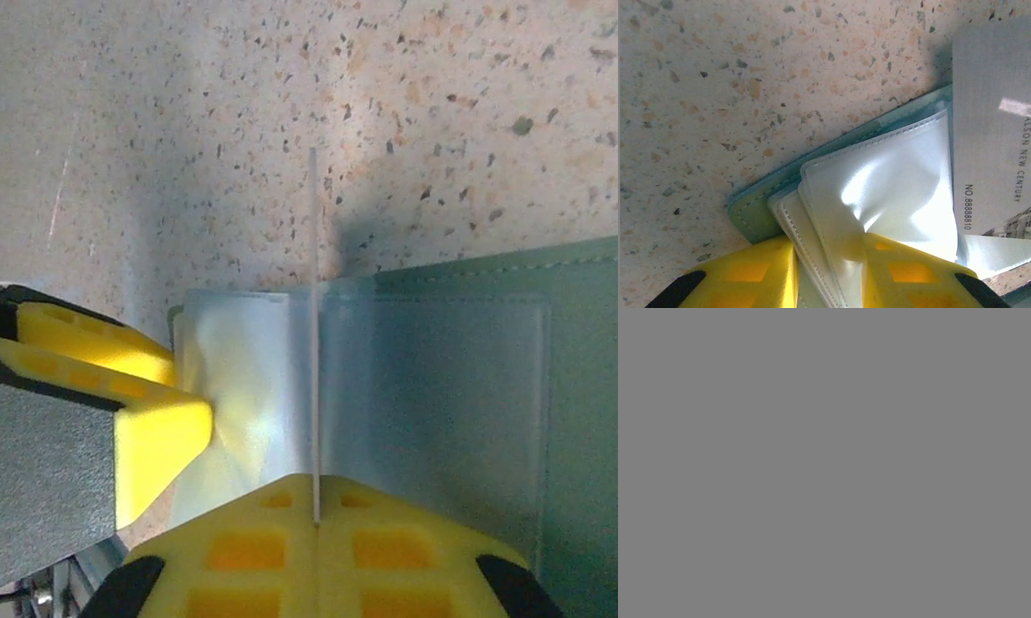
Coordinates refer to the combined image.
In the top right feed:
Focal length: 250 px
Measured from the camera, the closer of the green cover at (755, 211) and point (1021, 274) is the green cover at (755, 211).
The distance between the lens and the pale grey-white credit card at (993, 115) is 84 millimetres.
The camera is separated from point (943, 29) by 84 millimetres.
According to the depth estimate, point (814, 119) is 80 millimetres from the camera.
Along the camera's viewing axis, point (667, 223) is 76 millimetres out.
